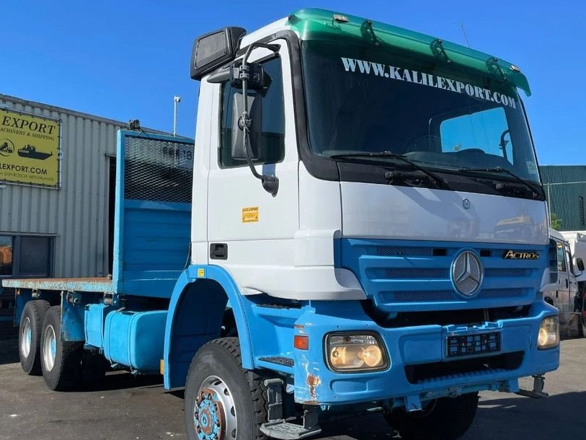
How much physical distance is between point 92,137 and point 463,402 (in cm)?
1091

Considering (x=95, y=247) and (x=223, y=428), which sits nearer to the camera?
(x=223, y=428)

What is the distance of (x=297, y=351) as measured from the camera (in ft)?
11.2

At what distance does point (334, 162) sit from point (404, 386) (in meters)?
1.39

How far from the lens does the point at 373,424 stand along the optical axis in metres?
6.20

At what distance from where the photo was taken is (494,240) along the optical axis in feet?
13.6

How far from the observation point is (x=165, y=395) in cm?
757

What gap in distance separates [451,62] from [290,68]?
138cm

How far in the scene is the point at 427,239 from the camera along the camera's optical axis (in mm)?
3782

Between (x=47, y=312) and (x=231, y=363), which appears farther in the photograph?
(x=47, y=312)

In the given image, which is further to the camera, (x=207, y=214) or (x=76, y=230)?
(x=76, y=230)

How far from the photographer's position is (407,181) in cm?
374

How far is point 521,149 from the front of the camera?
463 cm

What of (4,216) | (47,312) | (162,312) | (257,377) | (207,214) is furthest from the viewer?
(4,216)

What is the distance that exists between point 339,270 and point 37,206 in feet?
35.4

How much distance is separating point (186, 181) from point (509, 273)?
3571 mm

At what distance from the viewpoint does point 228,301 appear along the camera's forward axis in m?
4.17

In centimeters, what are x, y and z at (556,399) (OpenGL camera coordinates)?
(332, -227, -751)

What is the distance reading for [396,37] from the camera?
13.6 feet

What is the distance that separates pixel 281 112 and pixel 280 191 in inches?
20.2

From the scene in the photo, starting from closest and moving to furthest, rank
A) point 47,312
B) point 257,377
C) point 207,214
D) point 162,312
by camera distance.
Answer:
point 257,377
point 207,214
point 162,312
point 47,312

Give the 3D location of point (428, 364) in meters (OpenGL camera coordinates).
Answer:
(0.87, -0.93, -3.81)

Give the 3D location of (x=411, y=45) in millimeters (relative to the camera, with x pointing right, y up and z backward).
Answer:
(837, 1238, -4211)
